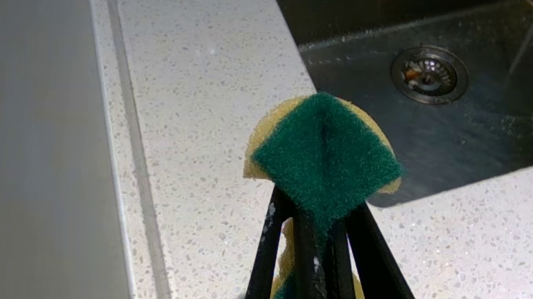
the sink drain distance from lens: 0.70 m
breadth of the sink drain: 0.12 m
